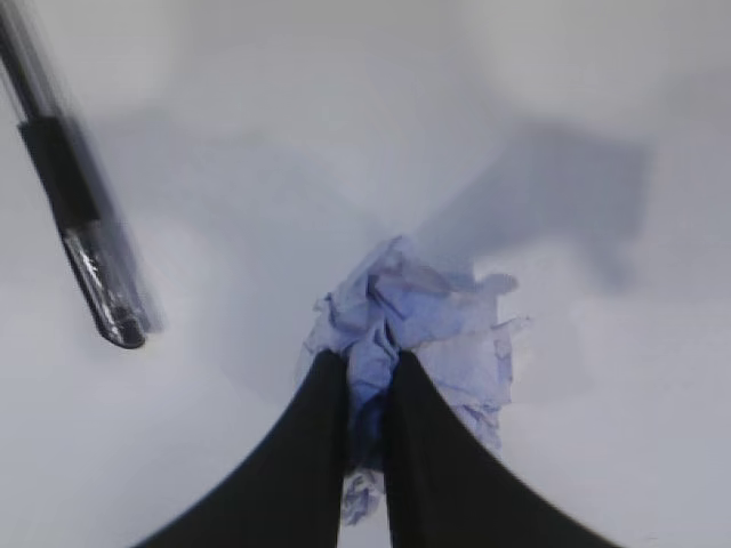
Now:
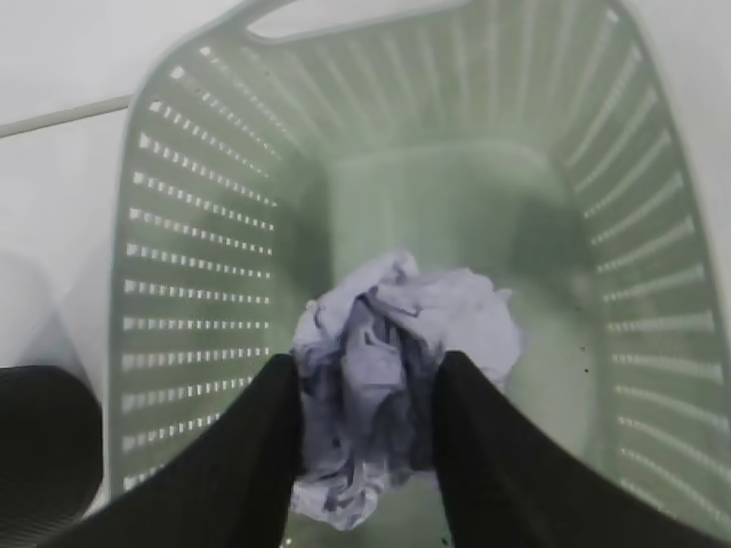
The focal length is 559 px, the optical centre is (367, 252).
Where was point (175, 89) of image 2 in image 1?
out of view
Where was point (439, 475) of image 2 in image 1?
on the gripper
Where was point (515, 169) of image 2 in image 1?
out of view
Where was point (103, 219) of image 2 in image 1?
out of view
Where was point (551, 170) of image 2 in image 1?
out of view
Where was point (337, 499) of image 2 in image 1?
moved
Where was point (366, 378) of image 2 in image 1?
moved
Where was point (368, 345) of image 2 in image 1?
moved
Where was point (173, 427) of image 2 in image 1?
out of view
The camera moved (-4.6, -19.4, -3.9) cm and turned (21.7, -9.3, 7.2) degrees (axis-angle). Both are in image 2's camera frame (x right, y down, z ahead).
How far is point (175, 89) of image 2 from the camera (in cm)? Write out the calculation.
Match in image 1: out of view, so can't triangulate
Estimated depth ≈ 17.8 cm
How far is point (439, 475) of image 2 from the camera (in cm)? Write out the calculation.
Match in image 1: it moves with the camera, so can't triangulate
Estimated depth ≈ 11.3 cm
